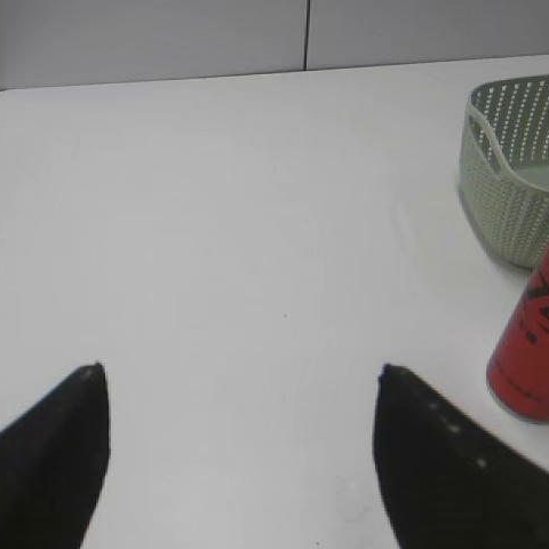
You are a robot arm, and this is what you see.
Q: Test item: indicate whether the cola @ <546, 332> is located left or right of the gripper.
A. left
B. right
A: B. right
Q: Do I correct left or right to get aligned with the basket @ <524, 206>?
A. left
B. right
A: B. right
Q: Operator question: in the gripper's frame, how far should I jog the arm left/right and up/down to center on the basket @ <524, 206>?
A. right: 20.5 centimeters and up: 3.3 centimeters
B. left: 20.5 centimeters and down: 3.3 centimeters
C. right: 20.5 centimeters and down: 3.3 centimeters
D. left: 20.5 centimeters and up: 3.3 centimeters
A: C. right: 20.5 centimeters and down: 3.3 centimeters
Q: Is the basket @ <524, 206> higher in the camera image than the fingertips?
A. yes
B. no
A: A. yes
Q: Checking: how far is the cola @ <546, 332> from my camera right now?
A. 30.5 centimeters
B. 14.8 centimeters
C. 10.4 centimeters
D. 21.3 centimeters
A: A. 30.5 centimeters
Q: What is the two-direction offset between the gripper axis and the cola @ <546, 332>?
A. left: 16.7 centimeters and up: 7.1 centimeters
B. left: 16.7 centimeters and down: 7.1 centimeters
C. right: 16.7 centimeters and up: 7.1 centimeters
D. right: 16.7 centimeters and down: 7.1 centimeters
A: D. right: 16.7 centimeters and down: 7.1 centimeters
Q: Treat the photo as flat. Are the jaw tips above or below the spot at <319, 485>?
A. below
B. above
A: B. above
